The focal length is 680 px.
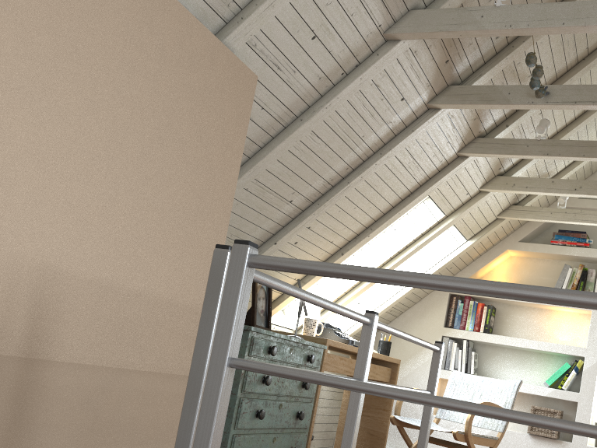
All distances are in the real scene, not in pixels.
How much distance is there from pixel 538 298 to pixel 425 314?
14.5 ft

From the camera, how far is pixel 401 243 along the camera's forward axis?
4.27 meters

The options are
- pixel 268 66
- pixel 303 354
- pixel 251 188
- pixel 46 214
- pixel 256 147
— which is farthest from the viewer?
pixel 303 354

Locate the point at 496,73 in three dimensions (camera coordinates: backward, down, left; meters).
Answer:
(-3.12, -0.66, -0.88)

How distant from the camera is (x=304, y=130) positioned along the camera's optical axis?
2.73 metres

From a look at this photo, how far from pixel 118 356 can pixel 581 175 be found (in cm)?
401

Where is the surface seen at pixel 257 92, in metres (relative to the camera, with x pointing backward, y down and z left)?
(-2.49, -0.45, 0.14)

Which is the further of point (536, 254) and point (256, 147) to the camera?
point (536, 254)

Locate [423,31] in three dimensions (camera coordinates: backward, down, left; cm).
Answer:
(-251, -68, -45)

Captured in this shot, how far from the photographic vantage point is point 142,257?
1.87 m

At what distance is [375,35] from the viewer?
8.44 feet

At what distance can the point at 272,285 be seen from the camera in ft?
4.49

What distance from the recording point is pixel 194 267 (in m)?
2.08

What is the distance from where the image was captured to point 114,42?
5.73ft

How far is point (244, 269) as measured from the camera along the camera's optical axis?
1.11 m

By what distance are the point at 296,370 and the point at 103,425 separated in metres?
0.94

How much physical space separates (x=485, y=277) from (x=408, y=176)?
2.08 metres

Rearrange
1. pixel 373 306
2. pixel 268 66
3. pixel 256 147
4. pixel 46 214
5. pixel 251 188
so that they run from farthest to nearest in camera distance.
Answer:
pixel 373 306, pixel 251 188, pixel 256 147, pixel 268 66, pixel 46 214

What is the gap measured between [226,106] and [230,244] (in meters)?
1.12

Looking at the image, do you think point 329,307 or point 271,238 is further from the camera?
point 271,238

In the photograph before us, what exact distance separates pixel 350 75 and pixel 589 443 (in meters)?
3.46

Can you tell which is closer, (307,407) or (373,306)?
(307,407)

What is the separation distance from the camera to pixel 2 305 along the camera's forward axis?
1.48 metres
